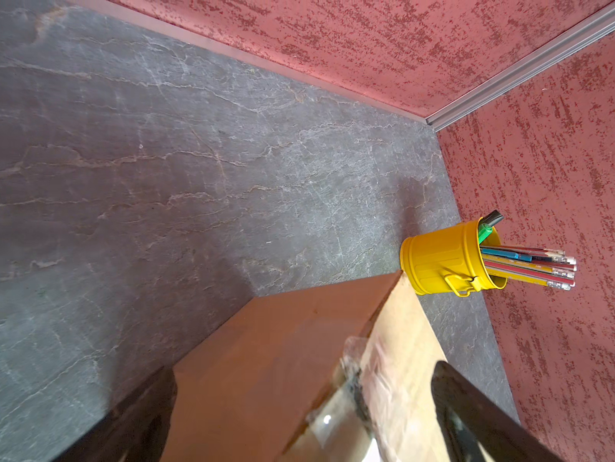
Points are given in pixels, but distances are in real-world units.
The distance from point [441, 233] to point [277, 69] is 32 centimeters.
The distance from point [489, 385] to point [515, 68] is 60 centimeters.
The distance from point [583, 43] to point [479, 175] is 26 centimeters.
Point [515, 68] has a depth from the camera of 54 centimeters.
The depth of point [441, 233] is 39 centimeters.
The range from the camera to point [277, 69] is 35 centimeters.
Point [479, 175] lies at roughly 63 centimeters from the camera.
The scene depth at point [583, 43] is 48 centimeters.
